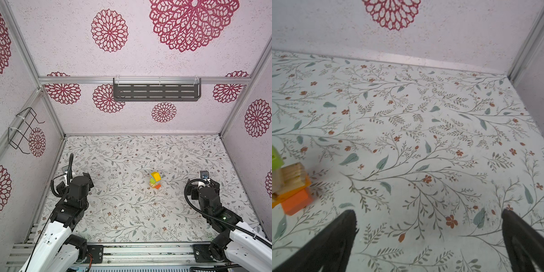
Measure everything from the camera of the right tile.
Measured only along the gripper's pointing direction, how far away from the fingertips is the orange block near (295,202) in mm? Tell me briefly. 85 millimeters more.
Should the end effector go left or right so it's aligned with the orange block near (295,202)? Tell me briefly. Left, as far as I can tell.
